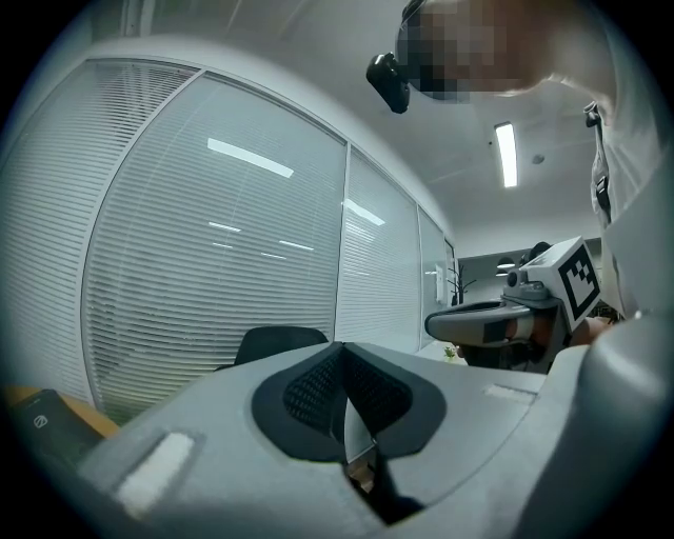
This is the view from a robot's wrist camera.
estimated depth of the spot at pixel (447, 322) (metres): 0.12
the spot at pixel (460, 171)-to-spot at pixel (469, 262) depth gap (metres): 1.08
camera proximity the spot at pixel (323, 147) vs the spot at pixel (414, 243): spot at pixel (323, 147)
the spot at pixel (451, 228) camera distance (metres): 2.80
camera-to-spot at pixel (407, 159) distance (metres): 1.69
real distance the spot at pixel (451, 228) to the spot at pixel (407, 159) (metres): 1.90
